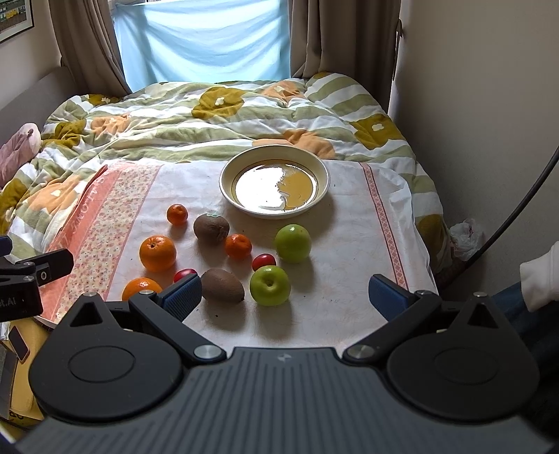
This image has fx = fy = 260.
### Turning the picture 90 degrees clockwise into portrait, which half would hold the orange located at (158, 251), the bottom or top?
top

### Suppose the robot picks up the orange located at (158, 251), then the green apple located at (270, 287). Which way does its hand move between the picks, left or right?
right

